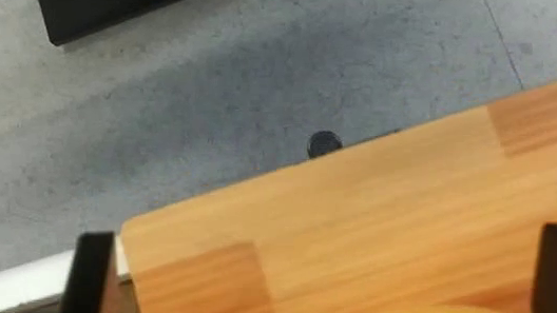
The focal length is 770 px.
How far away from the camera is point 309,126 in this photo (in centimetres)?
78.5

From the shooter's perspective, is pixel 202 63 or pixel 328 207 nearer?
pixel 328 207

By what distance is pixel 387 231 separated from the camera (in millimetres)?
207

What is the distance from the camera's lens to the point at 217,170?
79.0 cm

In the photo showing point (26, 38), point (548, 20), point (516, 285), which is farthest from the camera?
point (26, 38)

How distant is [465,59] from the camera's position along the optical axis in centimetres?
77.5

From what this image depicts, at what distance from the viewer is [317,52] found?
0.791 m

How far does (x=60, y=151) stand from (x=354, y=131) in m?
0.310

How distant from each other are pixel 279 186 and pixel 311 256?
0.021 metres

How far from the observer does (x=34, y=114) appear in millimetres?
818

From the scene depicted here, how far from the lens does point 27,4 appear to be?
2.731 feet

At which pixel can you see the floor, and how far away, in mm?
[215,78], 800 mm

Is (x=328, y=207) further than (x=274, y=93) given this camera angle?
No

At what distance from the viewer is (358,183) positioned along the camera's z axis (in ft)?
0.687

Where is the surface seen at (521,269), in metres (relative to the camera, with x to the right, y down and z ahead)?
(0.061, 0.029, 0.202)

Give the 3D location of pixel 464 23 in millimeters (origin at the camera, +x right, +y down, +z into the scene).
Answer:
(179, -129, 778)

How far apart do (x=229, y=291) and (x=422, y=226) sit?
0.179 feet
